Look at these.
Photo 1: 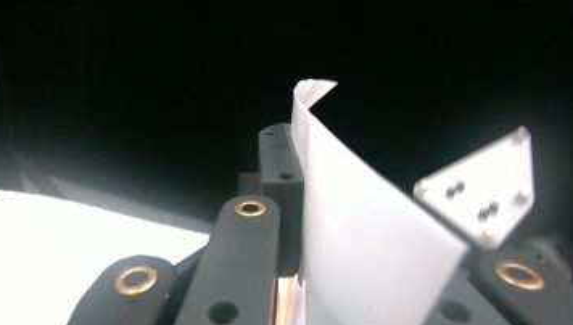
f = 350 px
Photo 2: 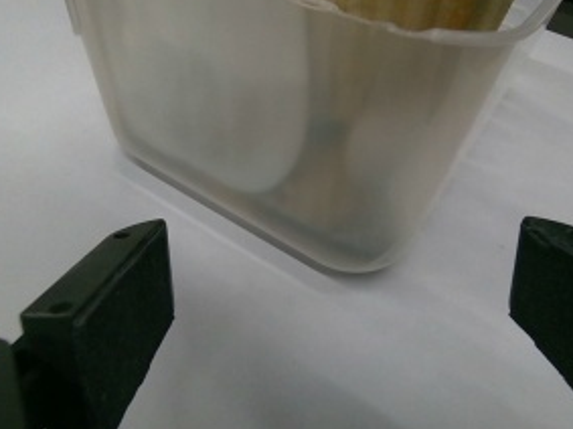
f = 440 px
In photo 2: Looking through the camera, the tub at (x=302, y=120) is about 4.7 in away.
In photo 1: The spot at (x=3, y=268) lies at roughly 11.0 in from the camera.
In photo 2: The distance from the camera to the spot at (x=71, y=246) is 6.2 in.
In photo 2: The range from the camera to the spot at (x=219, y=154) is 5.9 in.
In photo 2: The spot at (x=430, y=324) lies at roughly 6.0 in from the camera.
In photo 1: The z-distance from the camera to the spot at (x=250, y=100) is 41.3 in.
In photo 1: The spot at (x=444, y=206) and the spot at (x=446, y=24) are 33.8 in apart.
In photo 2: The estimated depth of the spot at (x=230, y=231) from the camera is 6.7 in.
